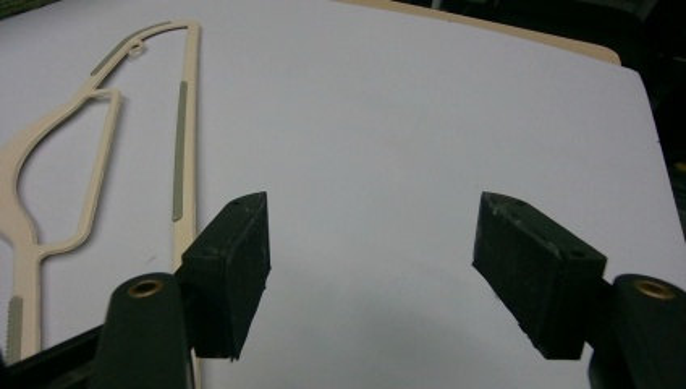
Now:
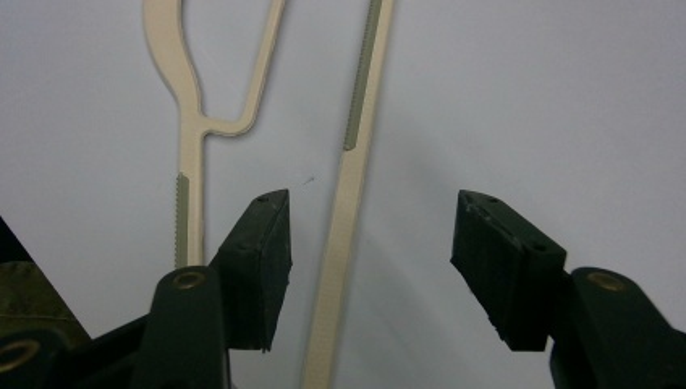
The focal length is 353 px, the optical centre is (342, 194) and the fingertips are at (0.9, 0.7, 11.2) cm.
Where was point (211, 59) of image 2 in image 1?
[45, 204]
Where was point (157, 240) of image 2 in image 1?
out of view
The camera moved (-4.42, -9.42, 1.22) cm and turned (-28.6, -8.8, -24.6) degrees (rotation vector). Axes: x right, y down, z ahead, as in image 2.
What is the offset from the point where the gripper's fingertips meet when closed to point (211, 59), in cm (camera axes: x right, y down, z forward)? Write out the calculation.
Match in image 1: (45, 204)
Lens distortion: small
Without the rotation = (45, 204) rotated by (28.6, 8.8, 24.6) degrees = (141, -104)
Shift in y = -104 - 59 = -163 px
Pixels from centre = -104 - 194 = -298 px
Depth = (focal length × move down - pixels from centre × move ahead) / shift = (353 × (-9.42) - (-298) × 1.22) / (-163) = (-3325.26 - (-363.56)) / (-163) = -2961.7 / (-163) = 18.2 cm
Right of the camera = (x - centre x) × depth / focal length = (211 - 342) × 18.2 / 353 = -6.8 cm
Down from the camera = (y - centre y) × depth / focal length = (59 - 194) × 18.2 / 353 = -7.0 cm
Offset = (right, down, depth) - fingertips = (-6.8, -7.0, 18.2) - (0.9, 0.7, 11.2) = (-7.7, -7.7, 7.0) cm
Would closing now pinch that exact spot? no
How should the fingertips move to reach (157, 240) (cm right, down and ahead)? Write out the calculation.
Match in image 1: out of view, so can't triangulate
Depth ≈ 16.4 cm
Right of the camera = (x - centre x) × depth / focal length = (157 - 342) × 16.4 / 353 = -8.6 cm
Down from the camera = (y - centre y) × depth / focal length = (240 - 194) × 16.4 / 353 = 2.1 cm
Offset = (right, down, depth) - fingertips = (-8.6, 2.1, 16.4) - (0.9, 0.7, 11.2) = (-9.5, 1.4, 5.2) cm
Would closing now pinch that exact spot? no
